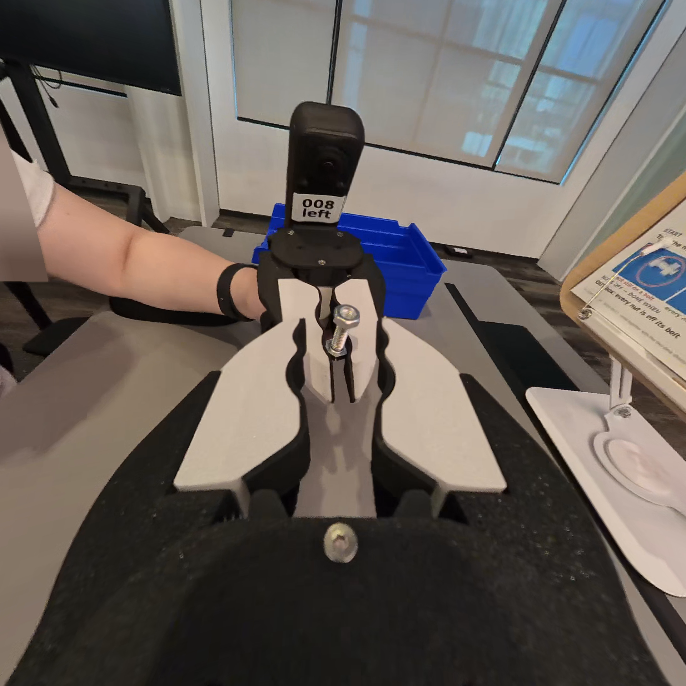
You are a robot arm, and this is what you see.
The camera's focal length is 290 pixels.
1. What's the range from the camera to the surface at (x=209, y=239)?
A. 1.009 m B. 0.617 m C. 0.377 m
B
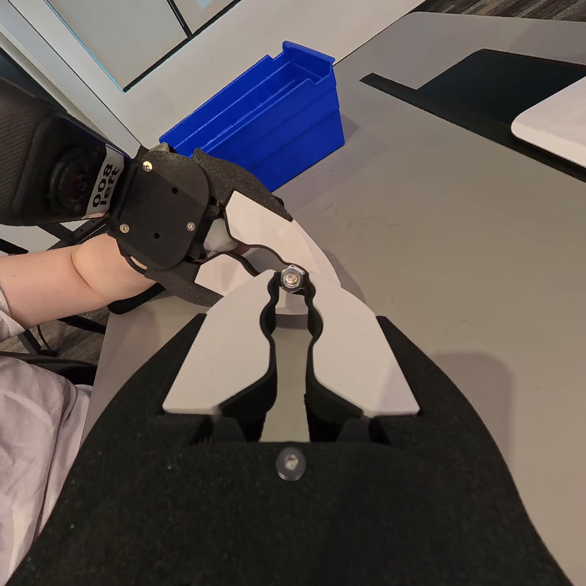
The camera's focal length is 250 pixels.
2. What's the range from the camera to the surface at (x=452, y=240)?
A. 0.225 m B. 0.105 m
A
